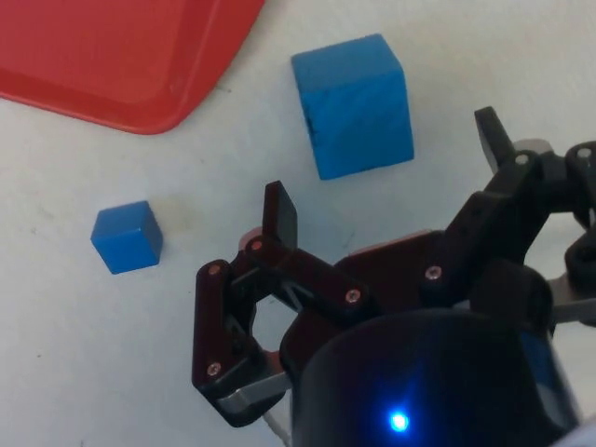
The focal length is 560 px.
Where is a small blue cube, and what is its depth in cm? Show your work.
Location: (127, 237)
Edges: (94, 245), (160, 230)
Size in pixels = sqrt((160 - 94)^2 + (245 - 230)^2) = 68 px
Physical size: about 4.1 cm
Distance = focal length * physical size / size in pixels = 560 * 4.1 / 68 = 33.8 cm
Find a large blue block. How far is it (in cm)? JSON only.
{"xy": [350, 83], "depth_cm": 25.8}
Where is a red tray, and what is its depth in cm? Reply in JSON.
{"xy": [128, 65], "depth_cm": 29.0}
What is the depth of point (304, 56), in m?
0.292
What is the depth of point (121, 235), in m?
0.320
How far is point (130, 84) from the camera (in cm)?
29.5
